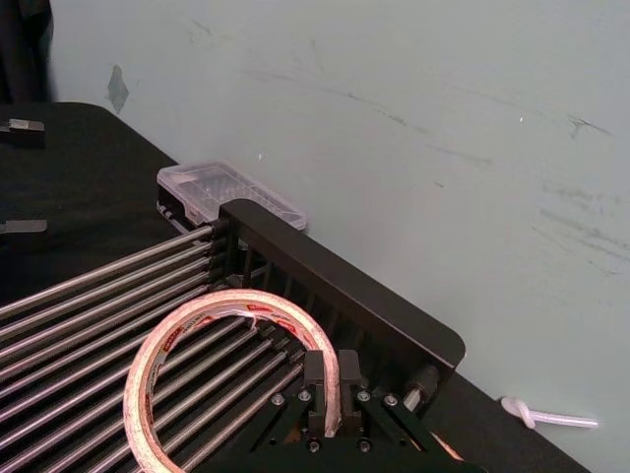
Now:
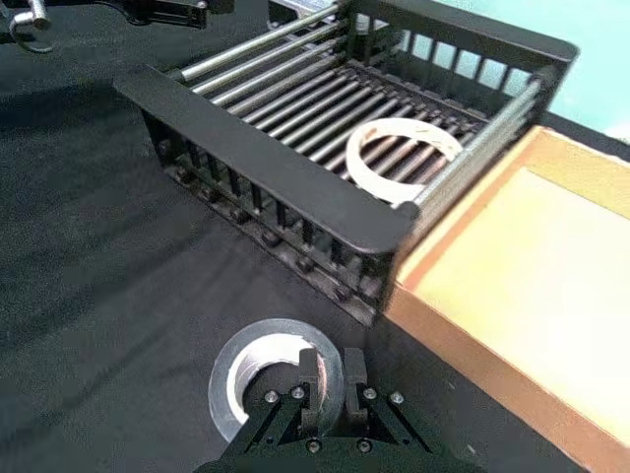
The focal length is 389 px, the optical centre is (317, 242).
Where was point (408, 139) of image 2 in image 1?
hidden
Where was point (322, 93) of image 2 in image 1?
hidden
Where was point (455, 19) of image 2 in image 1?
[335, 276]
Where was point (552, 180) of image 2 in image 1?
out of view
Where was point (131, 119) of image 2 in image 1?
out of view
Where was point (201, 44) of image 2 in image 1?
[67, 219]
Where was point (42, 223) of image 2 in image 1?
out of view
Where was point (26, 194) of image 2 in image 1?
out of view
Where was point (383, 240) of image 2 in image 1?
out of view
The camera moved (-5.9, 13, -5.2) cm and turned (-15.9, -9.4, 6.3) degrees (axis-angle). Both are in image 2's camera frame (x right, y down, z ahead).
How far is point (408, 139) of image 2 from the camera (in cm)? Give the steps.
Match in image 1: hidden, so can't triangulate
Depth by eye ≈ 33.9 cm
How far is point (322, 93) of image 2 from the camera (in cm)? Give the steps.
Match in image 1: hidden, so can't triangulate
Depth by eye ≈ 38.5 cm
